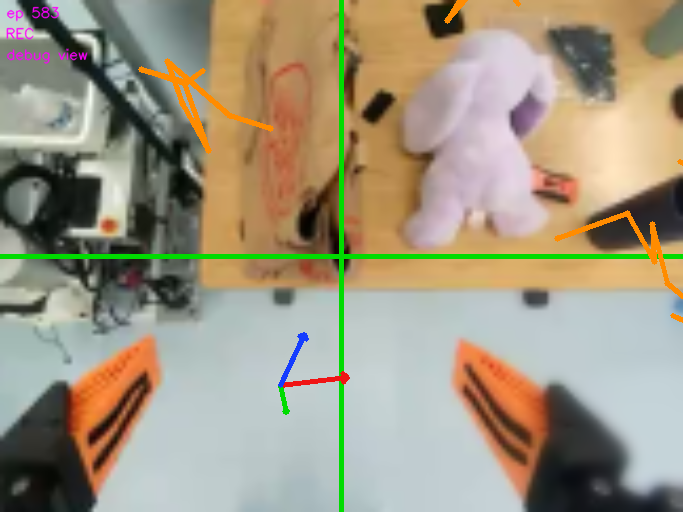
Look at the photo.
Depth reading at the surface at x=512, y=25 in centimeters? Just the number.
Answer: 72.4
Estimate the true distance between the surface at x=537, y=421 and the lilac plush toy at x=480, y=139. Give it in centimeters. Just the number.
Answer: 48.6
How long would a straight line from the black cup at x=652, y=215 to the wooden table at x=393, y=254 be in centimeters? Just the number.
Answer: 34.7
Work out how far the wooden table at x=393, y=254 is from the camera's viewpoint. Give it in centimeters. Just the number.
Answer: 63.6
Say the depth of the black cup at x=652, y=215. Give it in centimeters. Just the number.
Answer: 53.7
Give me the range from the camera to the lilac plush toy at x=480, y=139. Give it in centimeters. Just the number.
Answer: 54.5
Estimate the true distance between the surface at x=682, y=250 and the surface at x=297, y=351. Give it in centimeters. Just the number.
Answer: 98.7
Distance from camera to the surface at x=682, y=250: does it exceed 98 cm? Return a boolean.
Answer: False
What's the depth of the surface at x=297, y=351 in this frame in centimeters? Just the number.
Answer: 125.3
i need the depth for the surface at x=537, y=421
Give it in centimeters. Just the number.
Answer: 12.8
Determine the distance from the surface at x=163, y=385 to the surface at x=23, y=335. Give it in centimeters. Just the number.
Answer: 54.8
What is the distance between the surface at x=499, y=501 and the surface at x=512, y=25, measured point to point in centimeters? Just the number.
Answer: 132.9
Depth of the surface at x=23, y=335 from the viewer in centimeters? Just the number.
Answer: 120.5
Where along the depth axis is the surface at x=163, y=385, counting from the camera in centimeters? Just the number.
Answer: 120.7
